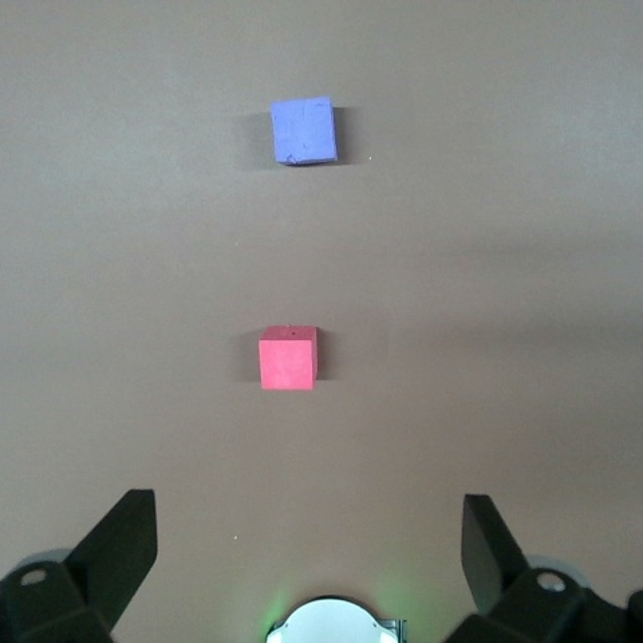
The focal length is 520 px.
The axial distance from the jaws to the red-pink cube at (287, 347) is 42.4 cm.
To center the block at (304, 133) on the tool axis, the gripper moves 2.9 cm left and 22.7 cm up.
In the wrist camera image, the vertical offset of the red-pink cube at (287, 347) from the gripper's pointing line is 0.2 cm up.
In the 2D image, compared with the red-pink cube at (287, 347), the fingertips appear lower.
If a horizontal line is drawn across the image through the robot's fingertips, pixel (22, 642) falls below it.
